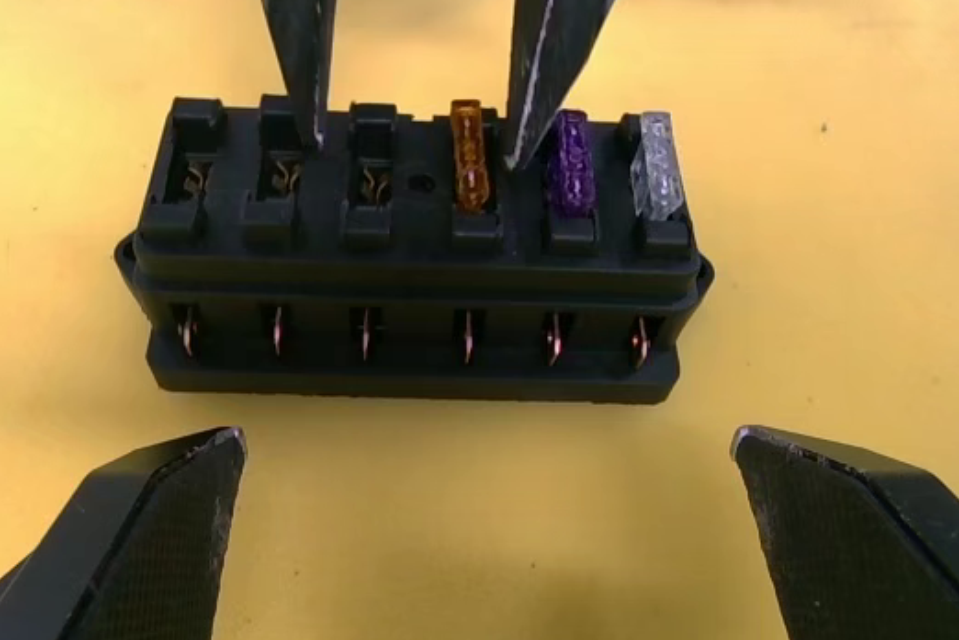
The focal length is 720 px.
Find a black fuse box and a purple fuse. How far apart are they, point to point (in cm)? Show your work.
Black fuse box: pixel (285, 267), depth ≈ 11.1 cm
Purple fuse: pixel (572, 192), depth ≈ 10.9 cm
Gap across the image ≈ 4.5 cm
Depth gap = 11.1 − 10.9 = 0.2 cm
Total distance = √(gap across the image² + depth gap²) = √(4.5² + 0.2²) = 4.5 cm
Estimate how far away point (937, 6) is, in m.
0.186
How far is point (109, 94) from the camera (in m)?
0.165
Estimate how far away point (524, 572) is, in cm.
11.3
